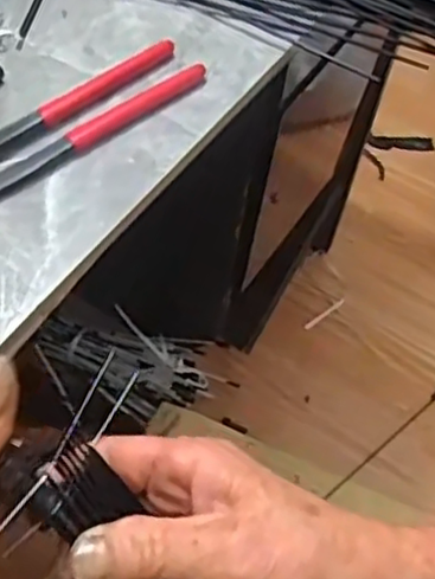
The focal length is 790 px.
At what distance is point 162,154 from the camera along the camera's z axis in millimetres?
445

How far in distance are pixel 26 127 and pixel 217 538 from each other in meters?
0.262

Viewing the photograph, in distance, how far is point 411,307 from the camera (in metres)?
1.385

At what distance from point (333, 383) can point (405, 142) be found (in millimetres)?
579

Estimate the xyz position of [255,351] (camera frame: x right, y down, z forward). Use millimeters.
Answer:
(61, 99, 1278)

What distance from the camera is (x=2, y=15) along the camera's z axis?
498 mm

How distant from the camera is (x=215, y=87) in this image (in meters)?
0.483

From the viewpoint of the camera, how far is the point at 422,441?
1.236 meters

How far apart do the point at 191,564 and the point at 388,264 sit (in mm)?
1194

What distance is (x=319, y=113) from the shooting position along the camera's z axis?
1512 millimetres

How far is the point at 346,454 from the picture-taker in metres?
1.206

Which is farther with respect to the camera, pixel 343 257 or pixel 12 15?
pixel 343 257

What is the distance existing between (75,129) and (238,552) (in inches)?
10.31

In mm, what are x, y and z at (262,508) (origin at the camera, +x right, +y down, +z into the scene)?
(16, 78, 284)

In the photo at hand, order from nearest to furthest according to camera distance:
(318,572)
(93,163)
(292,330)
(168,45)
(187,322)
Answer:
(318,572) < (93,163) < (168,45) < (187,322) < (292,330)

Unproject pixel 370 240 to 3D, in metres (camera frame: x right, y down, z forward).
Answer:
(0.279, -0.089, 1.438)

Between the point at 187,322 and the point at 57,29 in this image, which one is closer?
the point at 57,29

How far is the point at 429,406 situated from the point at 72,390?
56.6 centimetres

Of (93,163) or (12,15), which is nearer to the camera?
(93,163)

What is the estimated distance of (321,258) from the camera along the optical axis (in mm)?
1396

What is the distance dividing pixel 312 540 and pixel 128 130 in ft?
0.867

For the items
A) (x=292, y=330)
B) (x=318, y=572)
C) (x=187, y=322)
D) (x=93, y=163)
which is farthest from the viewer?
(x=292, y=330)

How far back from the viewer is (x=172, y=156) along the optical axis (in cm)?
44.2
